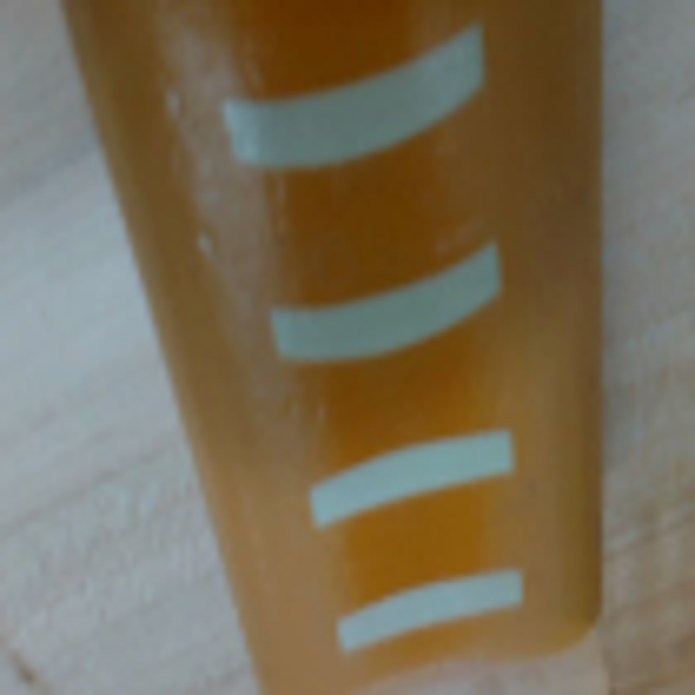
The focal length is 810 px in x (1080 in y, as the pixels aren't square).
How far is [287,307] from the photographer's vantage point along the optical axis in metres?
0.079

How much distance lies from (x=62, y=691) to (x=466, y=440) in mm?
76

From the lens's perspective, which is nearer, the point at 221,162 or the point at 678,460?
the point at 221,162

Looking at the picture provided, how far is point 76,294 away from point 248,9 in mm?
41

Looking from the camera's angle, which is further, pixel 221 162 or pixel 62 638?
pixel 62 638

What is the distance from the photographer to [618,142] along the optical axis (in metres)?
0.093

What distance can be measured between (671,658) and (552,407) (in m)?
0.063

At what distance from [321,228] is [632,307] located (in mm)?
47

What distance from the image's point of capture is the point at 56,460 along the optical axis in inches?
4.22

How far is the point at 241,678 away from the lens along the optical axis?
128 mm

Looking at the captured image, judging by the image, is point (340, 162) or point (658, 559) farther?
point (658, 559)

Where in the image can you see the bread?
(367,314)

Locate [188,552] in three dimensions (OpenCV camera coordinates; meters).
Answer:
(-0.022, 0.021, 0.115)

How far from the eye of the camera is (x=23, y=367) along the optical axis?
3.96 inches

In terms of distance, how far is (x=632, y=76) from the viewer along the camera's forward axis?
9.0 centimetres

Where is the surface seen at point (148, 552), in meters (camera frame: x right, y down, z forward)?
(-0.027, 0.021, 0.115)

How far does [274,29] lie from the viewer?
68 mm

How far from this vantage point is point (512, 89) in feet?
0.246
